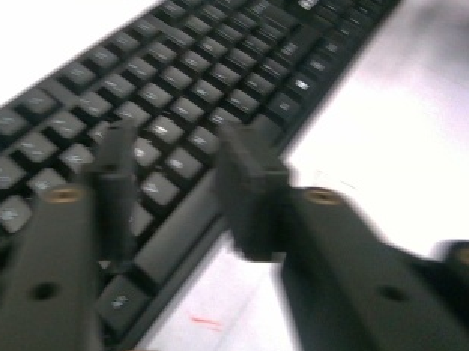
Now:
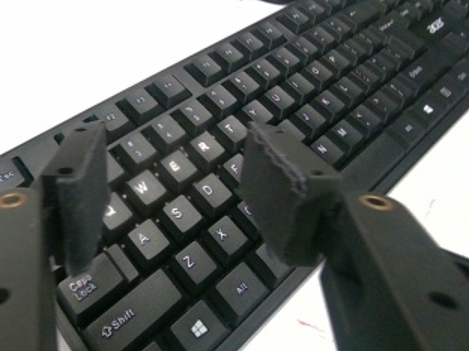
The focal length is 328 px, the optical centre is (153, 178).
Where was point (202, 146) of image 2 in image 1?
[75, 159]
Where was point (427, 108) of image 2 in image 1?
[302, 84]
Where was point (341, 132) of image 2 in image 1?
[218, 120]
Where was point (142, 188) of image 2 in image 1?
[11, 215]
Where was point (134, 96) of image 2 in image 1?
[1, 118]
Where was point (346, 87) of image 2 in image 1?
[224, 75]
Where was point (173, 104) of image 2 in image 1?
[46, 119]
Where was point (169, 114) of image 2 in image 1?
[39, 132]
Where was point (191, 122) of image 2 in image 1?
[63, 136]
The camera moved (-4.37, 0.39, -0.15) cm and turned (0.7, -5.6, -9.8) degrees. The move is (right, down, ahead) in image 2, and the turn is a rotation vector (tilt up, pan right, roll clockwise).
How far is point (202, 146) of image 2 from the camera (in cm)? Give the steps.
Match in image 1: (75, 159)
Lens distortion: small
With the camera's turn undone = (75, 159) rotated by (-0.7, 5.6, 9.8) degrees = (112, 153)
Shift in x = 112 − 202 = -90 px
Pixels from centre = 112 − 153 = -41 px
Depth = (focal length × move right − pixels from centre × move ahead) ÷ shift = (328 × (-4.37) − (-41) × (-0.15)) ÷ (-90) = (-1433.36 − 6.15) ÷ (-90) = -1439.51 ÷ (-90) = 16.0 cm
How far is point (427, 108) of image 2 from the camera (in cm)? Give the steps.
Match in image 1: (302, 84)
Lens distortion: small
With the camera's turn undone = (302, 84) rotated by (-0.7, 5.6, 9.8) degrees = (356, 114)
Shift in x = 356 − 427 = -71 px
Pixels from centre = 356 − 153 = 203 px
Depth = (focal length × move right − pixels from centre × move ahead) ÷ shift = (328 × (-4.37) − 203 × (-0.15)) ÷ (-71) = (-1433.36 − (-30.45)) ÷ (-71) = -1402.91 ÷ (-71) = 19.8 cm
